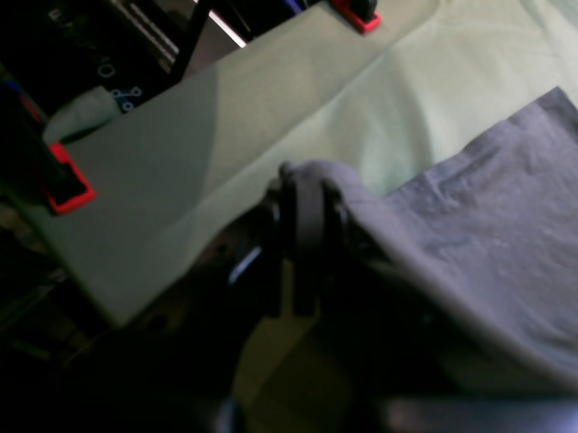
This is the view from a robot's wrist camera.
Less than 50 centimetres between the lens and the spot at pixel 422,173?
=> yes
